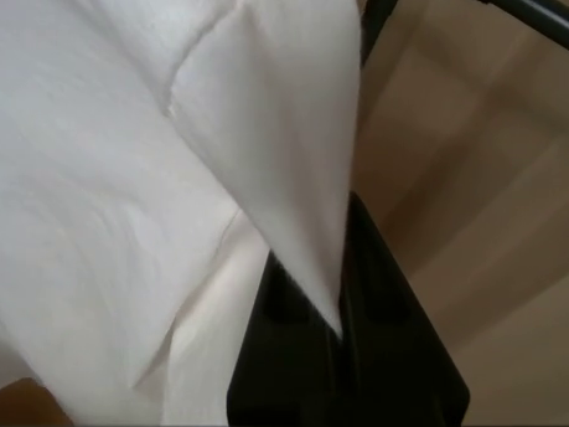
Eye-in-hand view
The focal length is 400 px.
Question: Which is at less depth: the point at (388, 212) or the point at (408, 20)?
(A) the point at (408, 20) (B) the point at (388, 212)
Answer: (A)

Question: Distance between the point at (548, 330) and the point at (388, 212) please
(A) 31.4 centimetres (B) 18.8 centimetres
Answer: (A)

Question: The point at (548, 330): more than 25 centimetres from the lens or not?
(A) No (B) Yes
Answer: (B)

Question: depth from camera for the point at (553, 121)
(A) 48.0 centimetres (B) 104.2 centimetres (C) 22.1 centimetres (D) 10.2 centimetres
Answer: (A)

